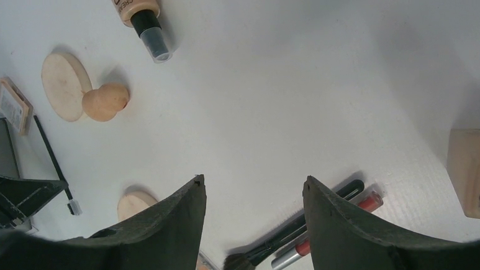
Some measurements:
**Question:** How far off are the gripper fingertips from the thin black brush located at (x=241, y=262), in meters?
**Answer:** Approximately 0.178m

**Question:** Check whether the end effector's approach axis comes within 0.05m of the tan bottle located at (x=139, y=12).
**Answer:** No

**Question:** How much more must the gripper move forward for its fingers to be level with the round powder disc located at (x=66, y=80), in meters?
**Answer:** Approximately 0.203m

**Question:** What is the remaining forward travel for the fingers to reach the tan bottle located at (x=139, y=12), in meters?
**Answer:** Approximately 0.165m

